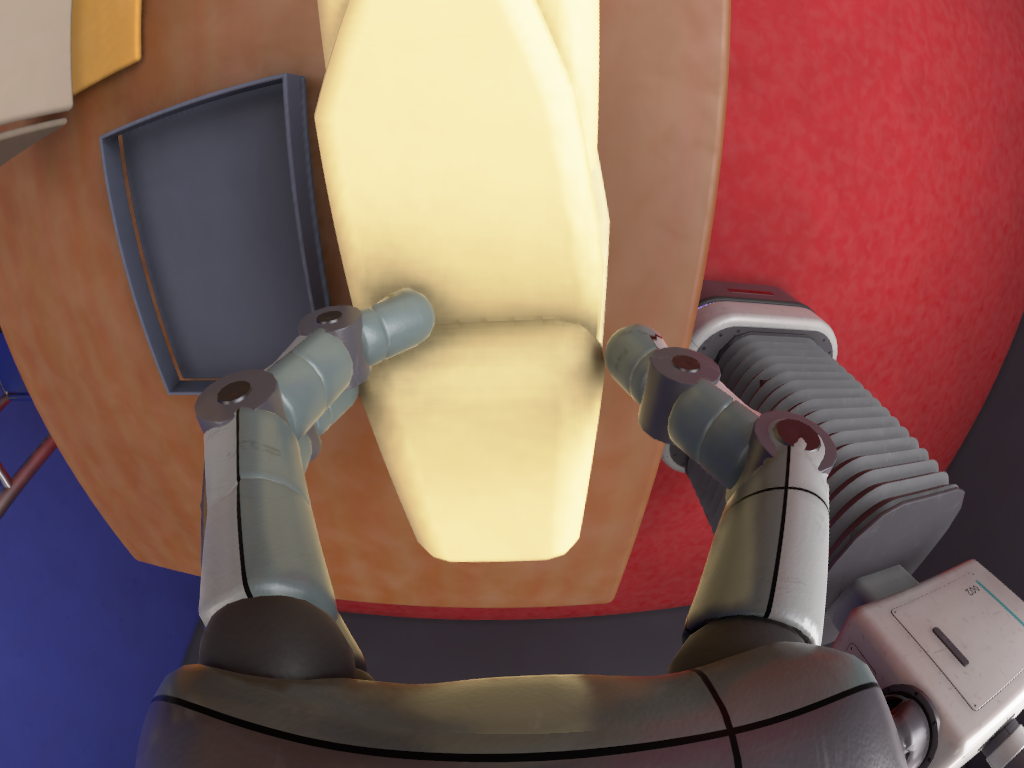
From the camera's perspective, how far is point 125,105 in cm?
17.7

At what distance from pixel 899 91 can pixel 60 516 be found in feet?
10.441

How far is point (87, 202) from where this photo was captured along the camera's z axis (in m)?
0.208

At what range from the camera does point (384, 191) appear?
10.3 centimetres

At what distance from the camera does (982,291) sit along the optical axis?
106.5 centimetres

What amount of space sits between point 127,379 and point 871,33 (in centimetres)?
168.4

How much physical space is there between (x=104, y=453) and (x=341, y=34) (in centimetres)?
51.9

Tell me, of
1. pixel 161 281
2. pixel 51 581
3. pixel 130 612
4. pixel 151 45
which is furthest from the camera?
pixel 130 612

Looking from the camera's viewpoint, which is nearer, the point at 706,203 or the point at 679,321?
the point at 706,203

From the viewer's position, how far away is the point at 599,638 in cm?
194.3

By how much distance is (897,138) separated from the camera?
81.9 centimetres

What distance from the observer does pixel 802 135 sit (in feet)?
2.823

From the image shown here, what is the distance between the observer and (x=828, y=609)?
1.867ft

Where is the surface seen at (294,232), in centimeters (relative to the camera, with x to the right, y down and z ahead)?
(-13.2, -9.2, 23.9)

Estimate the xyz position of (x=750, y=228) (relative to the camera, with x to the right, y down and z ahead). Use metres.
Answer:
(0.629, -0.410, 1.012)

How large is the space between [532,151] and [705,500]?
103.2 cm

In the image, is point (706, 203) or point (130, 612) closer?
point (706, 203)

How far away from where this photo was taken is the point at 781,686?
0.097ft

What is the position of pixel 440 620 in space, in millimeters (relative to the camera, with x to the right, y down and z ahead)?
(-363, 1202, 2029)

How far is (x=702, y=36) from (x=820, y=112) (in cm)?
108.0

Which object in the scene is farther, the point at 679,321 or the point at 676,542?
the point at 676,542

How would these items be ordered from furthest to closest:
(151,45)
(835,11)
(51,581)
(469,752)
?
(51,581) → (835,11) → (151,45) → (469,752)

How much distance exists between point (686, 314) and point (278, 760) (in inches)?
11.83
